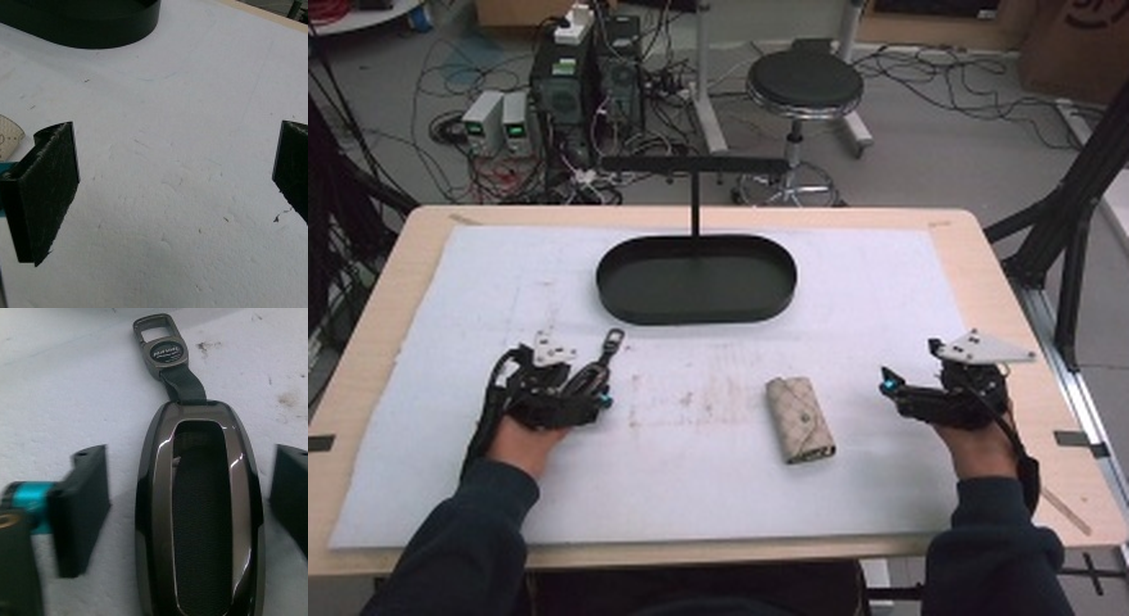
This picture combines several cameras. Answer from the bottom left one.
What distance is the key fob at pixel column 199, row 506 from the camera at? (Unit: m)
About 0.08 metres

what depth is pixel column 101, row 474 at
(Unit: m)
About 0.09 metres

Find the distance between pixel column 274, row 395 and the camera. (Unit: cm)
About 13 centimetres

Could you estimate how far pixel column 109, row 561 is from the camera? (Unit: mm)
About 97 millimetres

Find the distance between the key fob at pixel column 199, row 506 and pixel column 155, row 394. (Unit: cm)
About 7 centimetres

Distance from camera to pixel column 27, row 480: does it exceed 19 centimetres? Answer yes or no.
No

